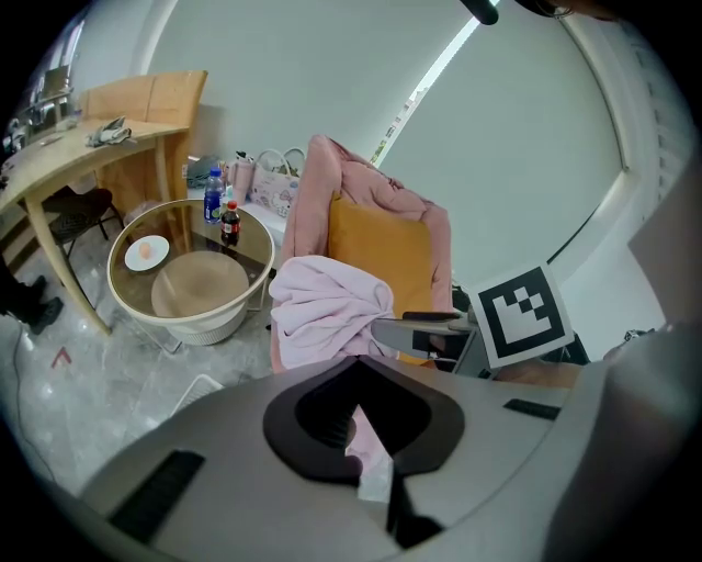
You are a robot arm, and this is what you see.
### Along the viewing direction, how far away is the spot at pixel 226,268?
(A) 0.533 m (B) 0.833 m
(A)

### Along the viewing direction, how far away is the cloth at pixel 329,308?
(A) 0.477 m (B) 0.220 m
(B)

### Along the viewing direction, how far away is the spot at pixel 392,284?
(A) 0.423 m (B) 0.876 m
(A)

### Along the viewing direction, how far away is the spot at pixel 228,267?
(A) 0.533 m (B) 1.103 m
(A)

